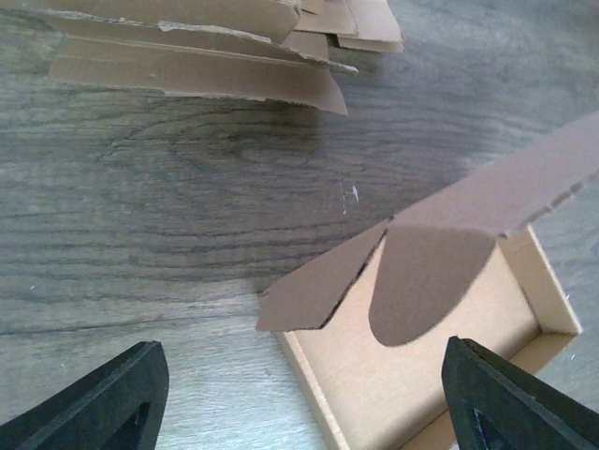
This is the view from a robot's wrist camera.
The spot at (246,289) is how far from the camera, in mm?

230 millimeters.

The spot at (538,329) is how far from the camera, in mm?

294 millimeters.

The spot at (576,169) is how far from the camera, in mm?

71 millimeters.

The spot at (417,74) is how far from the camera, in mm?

314 millimeters.

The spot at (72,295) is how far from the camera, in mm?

200 millimeters.

